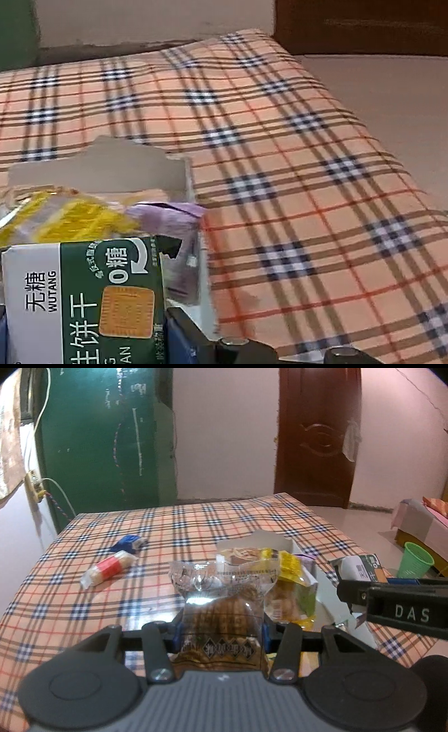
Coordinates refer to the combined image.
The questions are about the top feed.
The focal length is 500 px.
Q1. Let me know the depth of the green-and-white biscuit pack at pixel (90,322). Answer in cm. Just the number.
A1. 12.5

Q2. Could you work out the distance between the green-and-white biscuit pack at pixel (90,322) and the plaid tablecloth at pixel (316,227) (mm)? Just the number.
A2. 316

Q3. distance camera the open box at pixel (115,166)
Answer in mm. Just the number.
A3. 432

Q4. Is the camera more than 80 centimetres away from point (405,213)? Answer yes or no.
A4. No

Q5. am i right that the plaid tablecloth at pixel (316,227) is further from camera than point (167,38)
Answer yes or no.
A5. No

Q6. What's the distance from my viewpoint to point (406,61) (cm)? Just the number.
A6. 195.3

